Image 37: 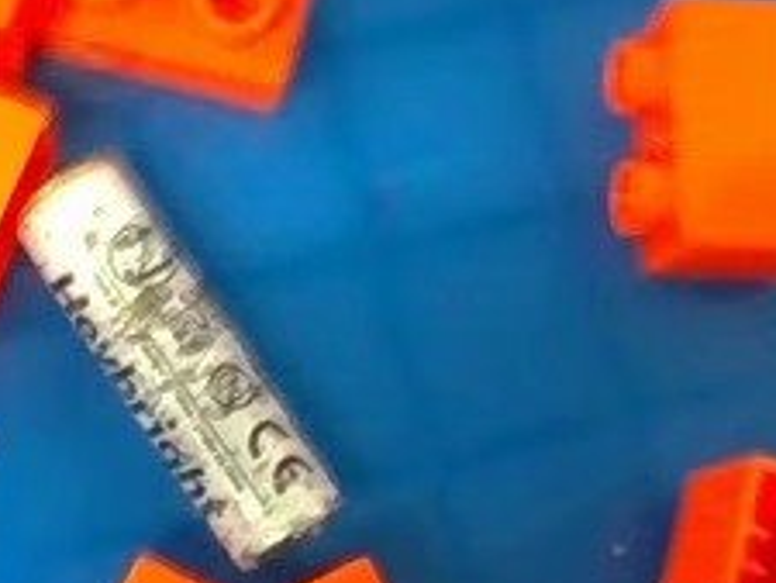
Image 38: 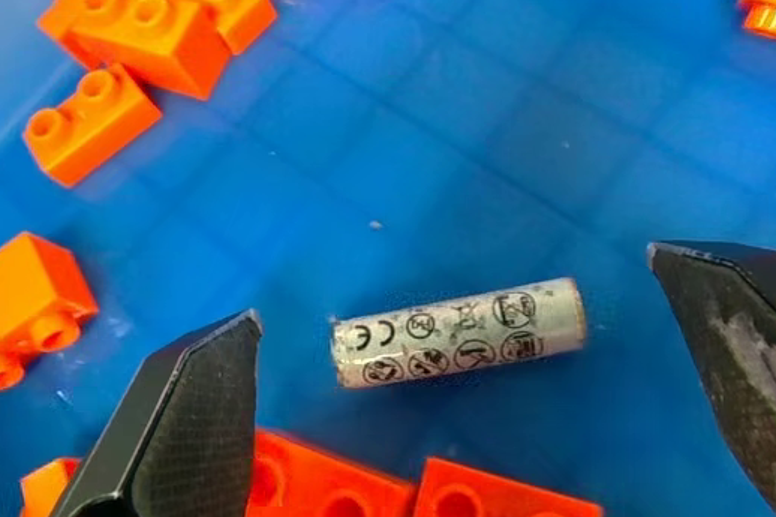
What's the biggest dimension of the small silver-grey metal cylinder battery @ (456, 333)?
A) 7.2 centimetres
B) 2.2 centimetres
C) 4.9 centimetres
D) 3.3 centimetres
C) 4.9 centimetres
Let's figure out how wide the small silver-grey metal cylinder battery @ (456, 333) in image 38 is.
1.4 centimetres
